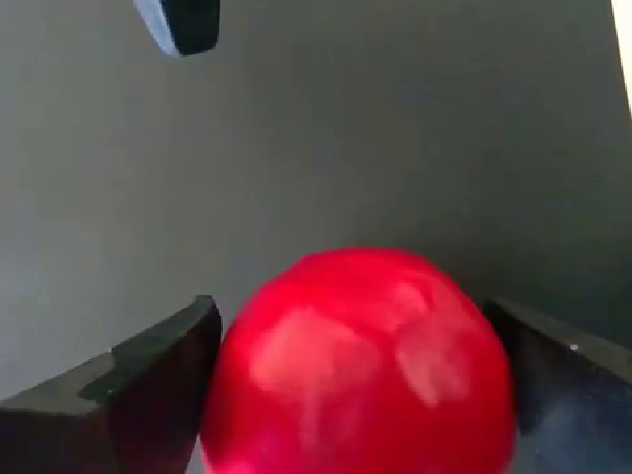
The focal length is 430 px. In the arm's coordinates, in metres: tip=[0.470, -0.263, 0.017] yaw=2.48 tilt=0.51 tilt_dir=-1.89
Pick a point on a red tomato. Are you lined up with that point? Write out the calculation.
Red tomato: at (360, 389)
Spot straight below the gripper: (355, 315)
Gap right in the image ≈ 0.004 m
Gap up in the image ≈ -0.011 m
Image right, in the arm's axes = (cos(yaw), sin(yaw)) = (cos(2.48), sin(2.48)) = (-0.789, 0.614)
Image up, in the arm's axes = (-sin(yaw), cos(yaw)) = (-0.614, -0.789)
Move = gap right × image right + gap up × image up = 0.004 × (-0.789, 0.614) + (-0.011) × (-0.614, -0.789) = (0.004, 0.011) m
Goal = tip + move = (0.470, -0.263) + (0.004, 0.011) = (0.474, -0.252) m
Length of the move = √(0.004² + 0.011²) = 0.012 m
Lined up (within 0.02 m)? 0.012 < 0.02, so yes
